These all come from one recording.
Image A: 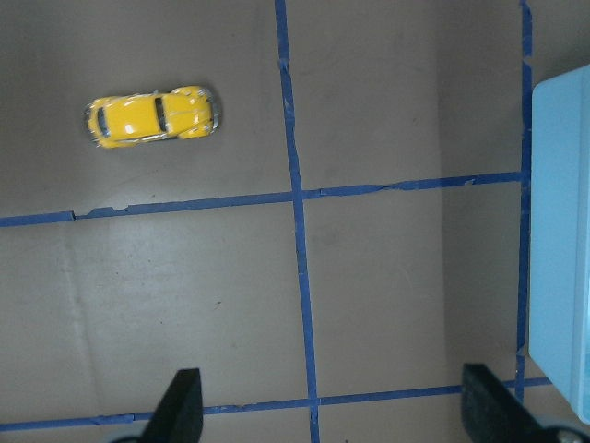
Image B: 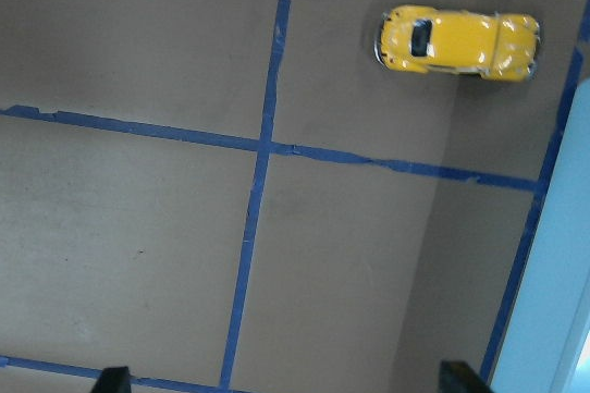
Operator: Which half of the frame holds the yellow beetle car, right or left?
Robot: Right
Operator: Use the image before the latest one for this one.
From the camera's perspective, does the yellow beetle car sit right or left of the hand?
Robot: Left
